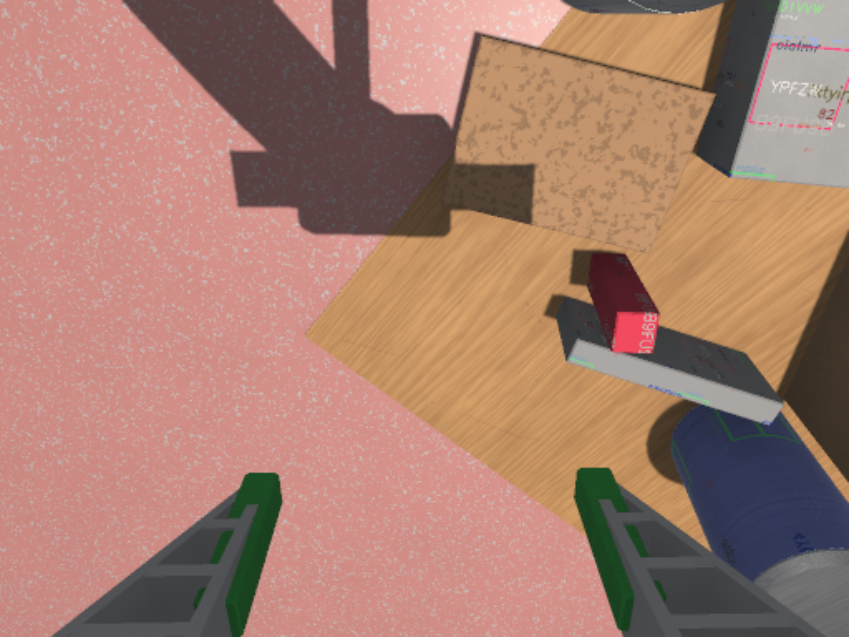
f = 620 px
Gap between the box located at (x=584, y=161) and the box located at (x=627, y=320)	0.8 cm
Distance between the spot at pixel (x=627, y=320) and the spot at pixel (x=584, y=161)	7.8 cm
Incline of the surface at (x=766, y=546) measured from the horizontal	90°
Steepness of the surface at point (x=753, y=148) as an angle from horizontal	0°
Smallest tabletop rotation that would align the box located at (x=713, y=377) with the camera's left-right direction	17°
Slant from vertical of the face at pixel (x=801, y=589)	90°
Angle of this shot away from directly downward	27°
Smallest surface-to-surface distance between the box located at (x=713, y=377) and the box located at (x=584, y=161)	3.9 cm
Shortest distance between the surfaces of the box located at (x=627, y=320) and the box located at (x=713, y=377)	0.9 cm
